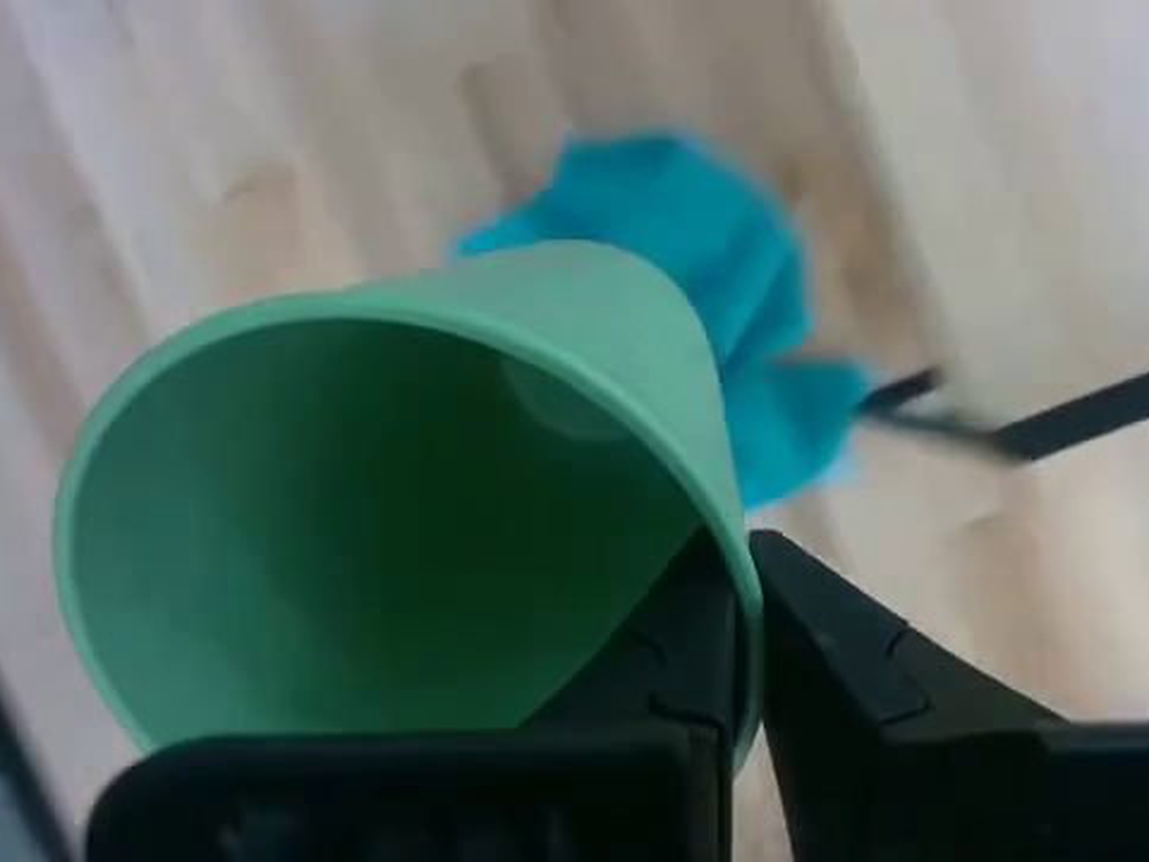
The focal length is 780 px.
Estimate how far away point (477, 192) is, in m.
0.36
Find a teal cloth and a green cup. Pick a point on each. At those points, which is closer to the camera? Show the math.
Teal cloth: at (712, 219), depth ≈ 32.6 cm
Green cup: at (403, 482), depth ≈ 15.2 cm
Comparison: 15.2 < 32.6
Closer: green cup
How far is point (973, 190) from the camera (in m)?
0.22
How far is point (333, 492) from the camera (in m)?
0.14
